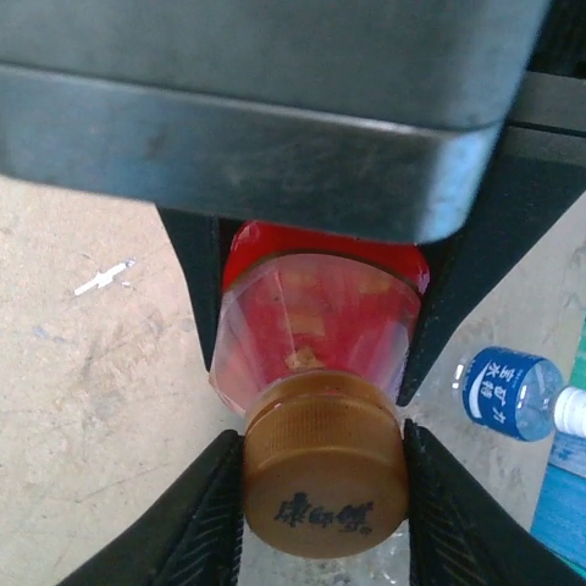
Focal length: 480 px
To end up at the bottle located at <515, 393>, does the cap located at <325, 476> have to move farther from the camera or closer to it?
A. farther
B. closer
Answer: A
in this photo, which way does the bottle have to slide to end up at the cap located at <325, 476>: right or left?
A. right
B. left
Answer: B
